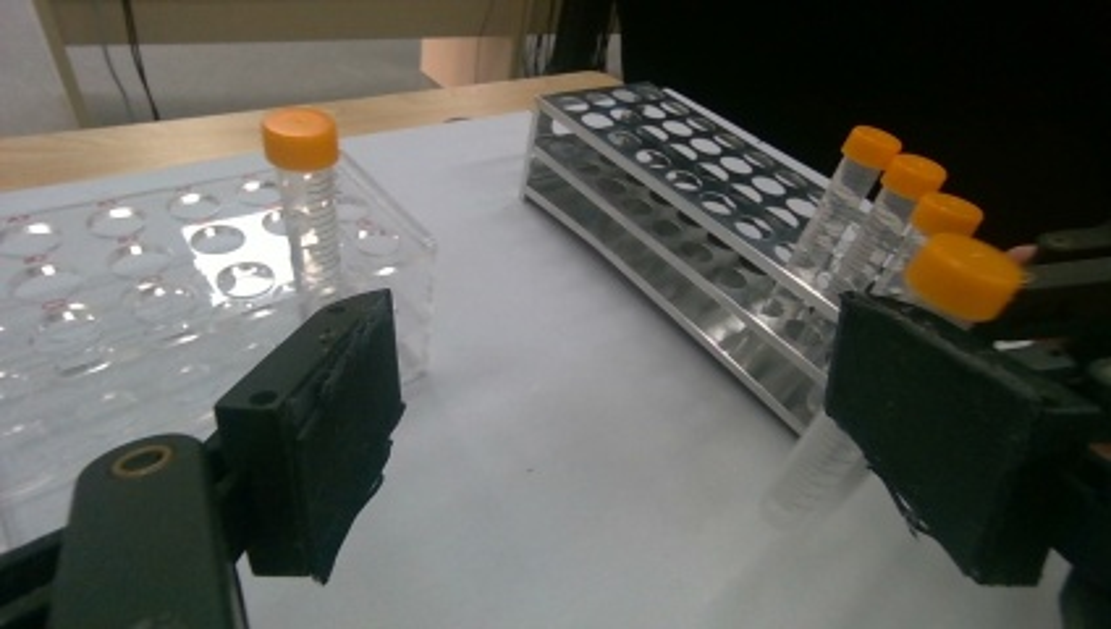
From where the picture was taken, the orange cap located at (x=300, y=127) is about 165mm away.
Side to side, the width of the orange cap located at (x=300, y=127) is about 20mm.
